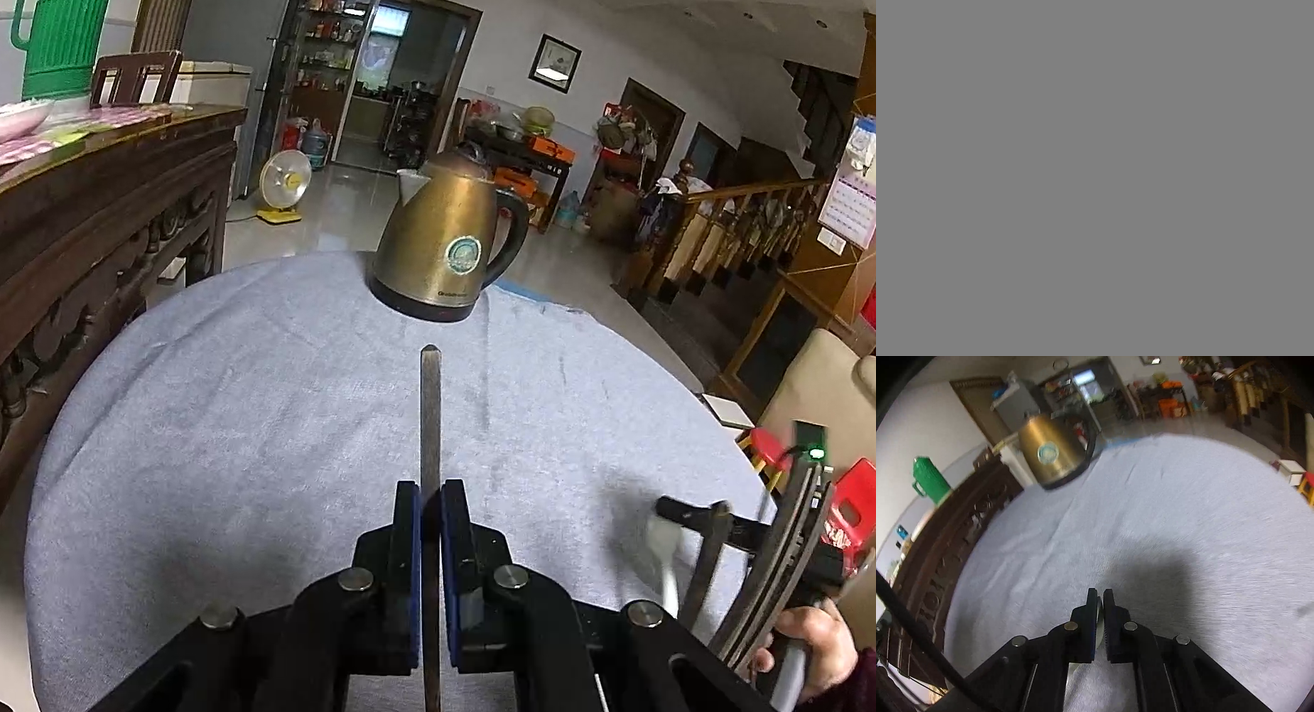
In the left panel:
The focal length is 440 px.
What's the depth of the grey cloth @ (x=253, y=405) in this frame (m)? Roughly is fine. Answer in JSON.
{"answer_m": 0.36}
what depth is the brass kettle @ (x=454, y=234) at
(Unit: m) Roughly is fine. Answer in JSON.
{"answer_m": 0.53}
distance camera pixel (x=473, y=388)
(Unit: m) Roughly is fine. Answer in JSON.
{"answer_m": 0.49}
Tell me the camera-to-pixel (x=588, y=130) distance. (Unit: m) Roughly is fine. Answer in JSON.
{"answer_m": 4.24}
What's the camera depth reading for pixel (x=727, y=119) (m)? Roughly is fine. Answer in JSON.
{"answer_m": 4.15}
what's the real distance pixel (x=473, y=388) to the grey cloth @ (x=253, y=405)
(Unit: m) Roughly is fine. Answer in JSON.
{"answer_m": 0.24}
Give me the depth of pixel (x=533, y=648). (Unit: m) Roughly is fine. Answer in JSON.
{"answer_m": 0.06}
